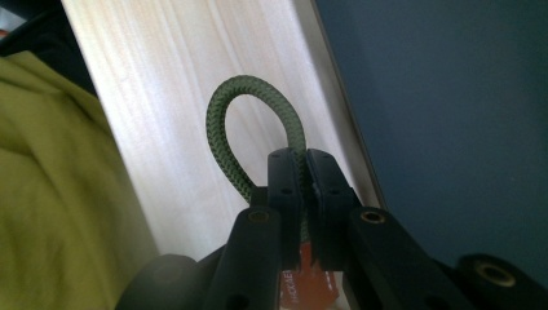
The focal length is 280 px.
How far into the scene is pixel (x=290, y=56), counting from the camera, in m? 0.148
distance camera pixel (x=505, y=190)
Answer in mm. 138
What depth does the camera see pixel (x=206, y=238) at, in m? 0.165
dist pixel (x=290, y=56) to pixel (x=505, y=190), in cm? 12.8
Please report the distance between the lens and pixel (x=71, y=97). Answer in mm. 236
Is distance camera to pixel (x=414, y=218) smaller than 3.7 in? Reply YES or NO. NO
